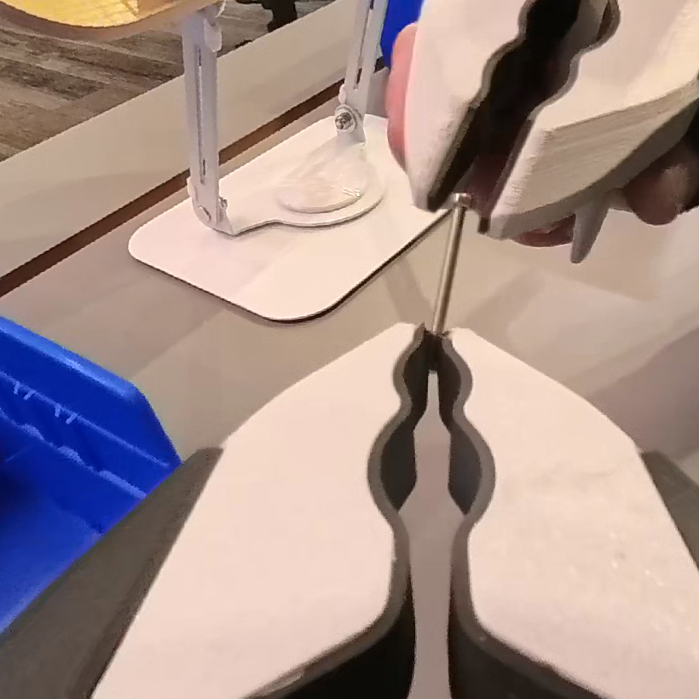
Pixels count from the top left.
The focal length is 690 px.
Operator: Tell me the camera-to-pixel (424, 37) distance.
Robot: 15.7 centimeters
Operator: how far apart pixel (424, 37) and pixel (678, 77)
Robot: 5.6 centimeters
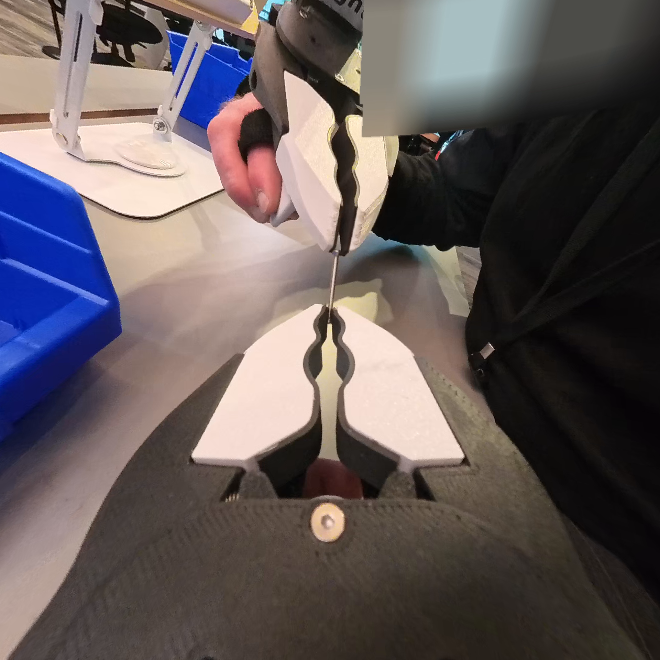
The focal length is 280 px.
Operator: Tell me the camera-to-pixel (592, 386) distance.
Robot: 21.2 centimeters
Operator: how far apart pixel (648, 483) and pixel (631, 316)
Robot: 11.5 centimeters
